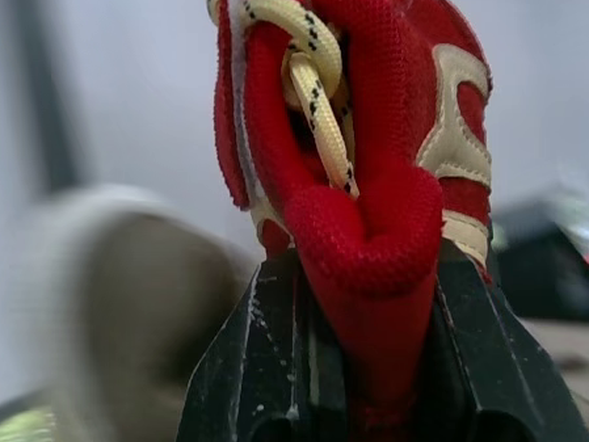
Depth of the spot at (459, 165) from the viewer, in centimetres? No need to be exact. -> 10 centimetres.
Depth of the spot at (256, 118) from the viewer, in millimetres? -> 77 millimetres.
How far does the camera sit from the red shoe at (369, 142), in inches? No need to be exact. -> 3 inches.
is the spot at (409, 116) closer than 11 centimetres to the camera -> Yes.
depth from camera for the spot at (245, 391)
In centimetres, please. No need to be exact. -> 6 centimetres.
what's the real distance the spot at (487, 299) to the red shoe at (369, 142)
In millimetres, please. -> 27 millimetres.
